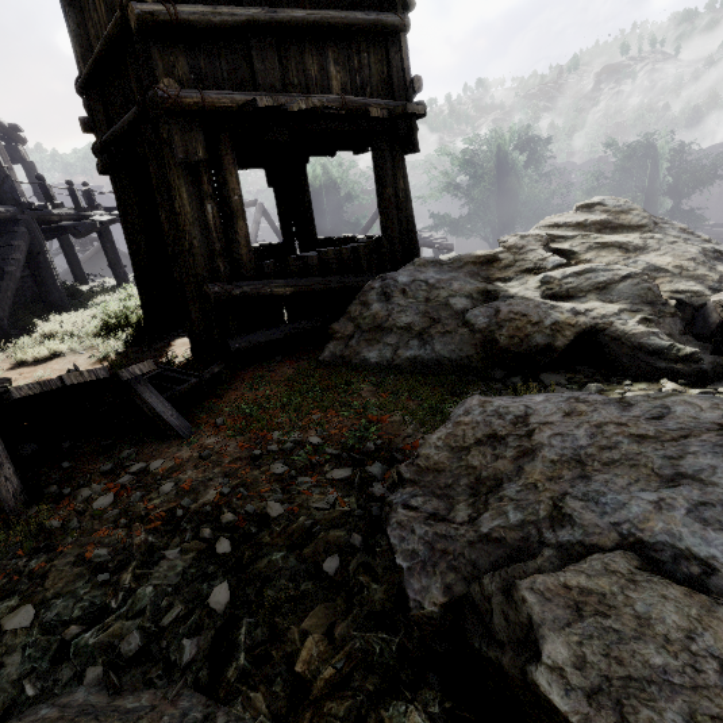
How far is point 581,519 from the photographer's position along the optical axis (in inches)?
57.6

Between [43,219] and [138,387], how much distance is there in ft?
29.9

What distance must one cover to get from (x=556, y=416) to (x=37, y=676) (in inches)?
106

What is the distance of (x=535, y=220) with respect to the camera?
36.8 metres

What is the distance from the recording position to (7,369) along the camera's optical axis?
20.9ft

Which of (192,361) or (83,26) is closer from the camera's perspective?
(192,361)

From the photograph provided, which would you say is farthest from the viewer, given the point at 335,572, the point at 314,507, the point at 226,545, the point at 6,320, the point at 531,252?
the point at 6,320

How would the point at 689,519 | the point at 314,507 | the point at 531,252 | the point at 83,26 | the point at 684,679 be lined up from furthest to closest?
the point at 83,26
the point at 531,252
the point at 314,507
the point at 689,519
the point at 684,679

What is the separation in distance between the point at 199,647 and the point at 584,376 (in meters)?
3.69

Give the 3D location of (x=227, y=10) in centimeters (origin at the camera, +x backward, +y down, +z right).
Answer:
(-468, -367, -140)

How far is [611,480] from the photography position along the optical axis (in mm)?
1577

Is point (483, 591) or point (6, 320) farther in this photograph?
point (6, 320)

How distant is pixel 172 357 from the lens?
5718 millimetres

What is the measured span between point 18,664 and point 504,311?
4.31 metres

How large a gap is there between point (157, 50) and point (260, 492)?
455 cm

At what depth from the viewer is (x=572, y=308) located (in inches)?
168

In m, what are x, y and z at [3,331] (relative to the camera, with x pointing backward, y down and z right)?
(-7.96, -0.53, -6.61)

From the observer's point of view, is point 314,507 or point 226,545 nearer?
point 226,545

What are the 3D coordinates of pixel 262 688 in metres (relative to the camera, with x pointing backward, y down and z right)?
(-1.75, 1.37, -0.41)

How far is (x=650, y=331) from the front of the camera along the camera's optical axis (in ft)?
12.9

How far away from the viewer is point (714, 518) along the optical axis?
1344mm

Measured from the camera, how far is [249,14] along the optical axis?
4818 mm

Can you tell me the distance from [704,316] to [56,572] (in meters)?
5.80
